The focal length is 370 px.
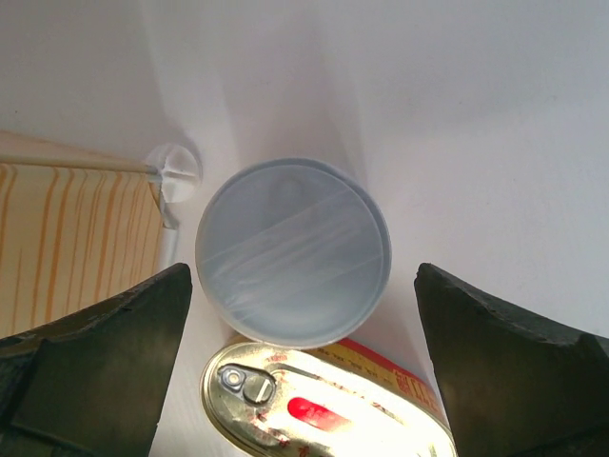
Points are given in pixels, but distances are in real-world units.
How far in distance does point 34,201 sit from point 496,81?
0.742 ft

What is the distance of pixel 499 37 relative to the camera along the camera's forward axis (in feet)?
0.665

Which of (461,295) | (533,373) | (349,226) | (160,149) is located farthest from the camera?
(160,149)

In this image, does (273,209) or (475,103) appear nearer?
(273,209)

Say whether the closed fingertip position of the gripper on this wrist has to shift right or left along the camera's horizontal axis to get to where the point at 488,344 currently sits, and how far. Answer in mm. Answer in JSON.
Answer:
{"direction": "right", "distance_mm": 47}

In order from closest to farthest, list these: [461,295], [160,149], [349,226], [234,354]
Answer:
[461,295] → [349,226] → [234,354] → [160,149]

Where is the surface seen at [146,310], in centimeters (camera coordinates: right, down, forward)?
(-4.6, 2.4, 10.5)

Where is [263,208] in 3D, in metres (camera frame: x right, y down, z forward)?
(-0.017, -0.008, 0.142)

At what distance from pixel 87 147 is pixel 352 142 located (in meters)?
0.167

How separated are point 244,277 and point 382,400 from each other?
106mm

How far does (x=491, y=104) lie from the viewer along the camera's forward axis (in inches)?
8.17

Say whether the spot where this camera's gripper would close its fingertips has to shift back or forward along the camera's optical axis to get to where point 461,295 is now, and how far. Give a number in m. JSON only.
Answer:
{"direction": "back", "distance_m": 0.042}

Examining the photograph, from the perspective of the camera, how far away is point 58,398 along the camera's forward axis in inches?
2.69

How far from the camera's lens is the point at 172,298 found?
0.415ft

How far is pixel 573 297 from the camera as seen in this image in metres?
0.216

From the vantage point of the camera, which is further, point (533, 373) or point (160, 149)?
point (160, 149)

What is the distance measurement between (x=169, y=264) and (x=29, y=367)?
0.180m

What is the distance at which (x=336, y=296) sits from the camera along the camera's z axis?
0.144 metres

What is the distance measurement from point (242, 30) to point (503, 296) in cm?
22.1

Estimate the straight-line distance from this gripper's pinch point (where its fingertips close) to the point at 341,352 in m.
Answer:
0.082

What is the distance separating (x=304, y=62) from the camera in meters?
0.215

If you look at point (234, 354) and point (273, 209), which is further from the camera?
point (234, 354)

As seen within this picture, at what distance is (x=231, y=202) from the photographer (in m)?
0.144

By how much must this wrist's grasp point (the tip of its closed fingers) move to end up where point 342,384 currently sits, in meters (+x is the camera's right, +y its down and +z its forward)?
(0.020, 0.065, 0.045)

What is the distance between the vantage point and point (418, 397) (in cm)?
20.1

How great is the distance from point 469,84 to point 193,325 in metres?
0.222

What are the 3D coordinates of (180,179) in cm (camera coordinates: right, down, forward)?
(-7.4, -2.9, 21.7)
